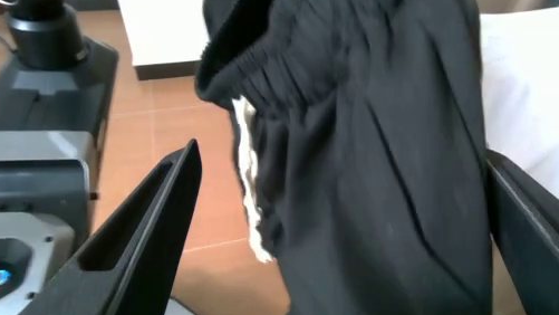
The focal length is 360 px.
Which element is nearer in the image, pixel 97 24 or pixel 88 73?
pixel 88 73

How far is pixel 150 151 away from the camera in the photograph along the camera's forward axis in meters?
1.651

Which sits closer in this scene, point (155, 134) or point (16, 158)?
point (16, 158)

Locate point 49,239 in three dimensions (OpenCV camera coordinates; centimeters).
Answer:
(-24.6, 8.9, 39.6)

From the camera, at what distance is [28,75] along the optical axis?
1.755 feet

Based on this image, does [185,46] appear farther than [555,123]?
Yes

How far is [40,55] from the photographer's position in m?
0.526

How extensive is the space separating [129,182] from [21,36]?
1.076 m

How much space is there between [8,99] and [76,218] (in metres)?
0.210

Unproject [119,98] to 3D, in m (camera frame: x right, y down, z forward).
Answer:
(-0.796, -0.291, 1.865)

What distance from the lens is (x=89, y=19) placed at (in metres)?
2.368

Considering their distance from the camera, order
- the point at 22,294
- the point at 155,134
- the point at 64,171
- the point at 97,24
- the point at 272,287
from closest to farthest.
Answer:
the point at 22,294 < the point at 64,171 < the point at 272,287 < the point at 155,134 < the point at 97,24

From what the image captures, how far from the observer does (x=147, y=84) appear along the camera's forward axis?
1.985 metres

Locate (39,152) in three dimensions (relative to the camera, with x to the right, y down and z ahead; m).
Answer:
(-0.292, -0.006, 0.456)

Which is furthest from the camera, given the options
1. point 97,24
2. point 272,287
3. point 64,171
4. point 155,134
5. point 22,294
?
point 97,24

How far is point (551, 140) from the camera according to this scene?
0.502 metres

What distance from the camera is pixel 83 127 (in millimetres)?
498

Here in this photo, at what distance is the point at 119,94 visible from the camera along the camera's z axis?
188.6 cm

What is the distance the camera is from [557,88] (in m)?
0.462

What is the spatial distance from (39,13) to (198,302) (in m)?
0.979

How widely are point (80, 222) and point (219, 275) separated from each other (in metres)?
0.907

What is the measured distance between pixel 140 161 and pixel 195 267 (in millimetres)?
581

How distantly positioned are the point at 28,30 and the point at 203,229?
1001 millimetres
